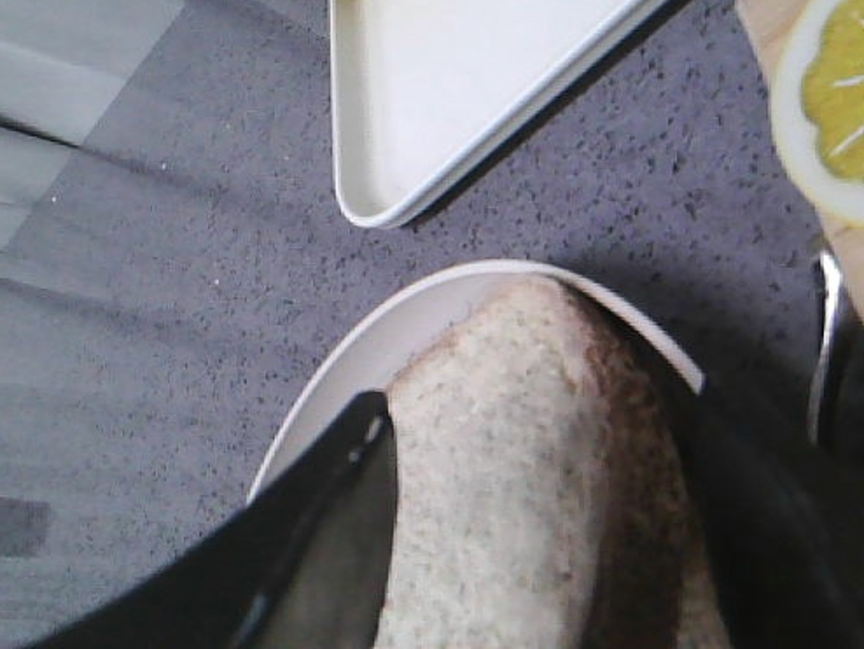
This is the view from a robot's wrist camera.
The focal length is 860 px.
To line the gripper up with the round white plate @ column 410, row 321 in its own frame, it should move 37 mm left and 38 mm down.
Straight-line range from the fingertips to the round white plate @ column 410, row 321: 120 mm.
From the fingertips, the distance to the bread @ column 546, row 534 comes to 32 mm.
